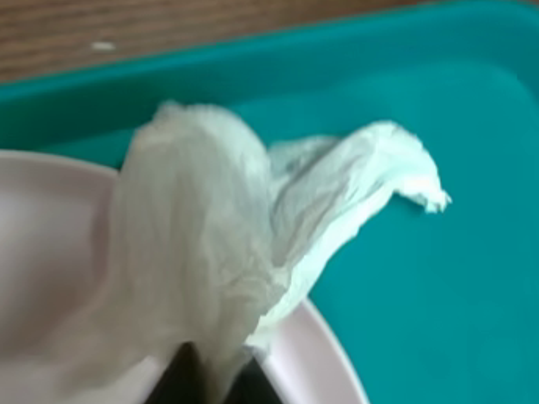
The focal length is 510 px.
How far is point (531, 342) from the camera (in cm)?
15.7
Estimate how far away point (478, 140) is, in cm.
16.0
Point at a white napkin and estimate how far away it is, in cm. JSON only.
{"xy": [235, 215], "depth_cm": 10.8}
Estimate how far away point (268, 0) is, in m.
0.153
